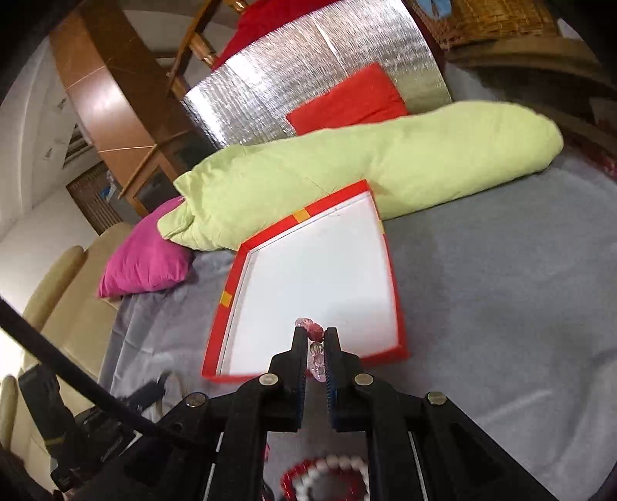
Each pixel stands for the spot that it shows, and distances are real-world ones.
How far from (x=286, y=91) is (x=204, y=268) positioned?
715mm

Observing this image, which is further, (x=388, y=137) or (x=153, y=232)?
(x=153, y=232)

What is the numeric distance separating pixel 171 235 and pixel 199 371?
1.200 feet

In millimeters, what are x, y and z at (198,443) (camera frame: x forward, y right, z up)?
(48, -32, -49)

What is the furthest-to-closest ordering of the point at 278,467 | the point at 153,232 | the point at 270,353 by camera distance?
the point at 153,232
the point at 270,353
the point at 278,467

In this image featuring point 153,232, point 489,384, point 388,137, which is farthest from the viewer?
point 153,232

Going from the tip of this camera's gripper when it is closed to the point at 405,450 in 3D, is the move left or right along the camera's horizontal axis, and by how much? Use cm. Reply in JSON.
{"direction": "right", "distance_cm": 2.3}

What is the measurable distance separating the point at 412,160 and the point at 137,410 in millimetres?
449

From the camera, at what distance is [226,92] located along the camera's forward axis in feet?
2.350

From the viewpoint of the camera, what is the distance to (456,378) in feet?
0.487

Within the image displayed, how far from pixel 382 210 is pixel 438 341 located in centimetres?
21.9

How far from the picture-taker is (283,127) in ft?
2.695

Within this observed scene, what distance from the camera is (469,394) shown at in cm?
13.3

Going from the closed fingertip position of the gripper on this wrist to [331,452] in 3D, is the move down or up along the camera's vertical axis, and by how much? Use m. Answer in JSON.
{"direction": "down", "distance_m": 0.114}

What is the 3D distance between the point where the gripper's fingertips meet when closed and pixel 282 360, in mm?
38

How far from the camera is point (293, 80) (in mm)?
673

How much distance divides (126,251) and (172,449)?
746 millimetres

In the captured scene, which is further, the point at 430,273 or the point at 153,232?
the point at 153,232

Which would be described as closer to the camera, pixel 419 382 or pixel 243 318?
pixel 419 382

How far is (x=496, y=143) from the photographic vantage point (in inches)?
8.73

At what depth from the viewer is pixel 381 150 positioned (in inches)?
12.34

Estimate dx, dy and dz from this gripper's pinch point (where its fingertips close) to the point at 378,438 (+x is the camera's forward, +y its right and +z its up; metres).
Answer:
(-0.079, 0.017, -0.008)

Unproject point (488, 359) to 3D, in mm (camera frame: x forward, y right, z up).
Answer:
(142, 141, -71)

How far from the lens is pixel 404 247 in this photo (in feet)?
0.925

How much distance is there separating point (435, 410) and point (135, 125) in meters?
1.170

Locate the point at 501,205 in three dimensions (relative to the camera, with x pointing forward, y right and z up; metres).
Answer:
(0.237, 0.256, 0.089)

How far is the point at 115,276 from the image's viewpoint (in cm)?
53.7
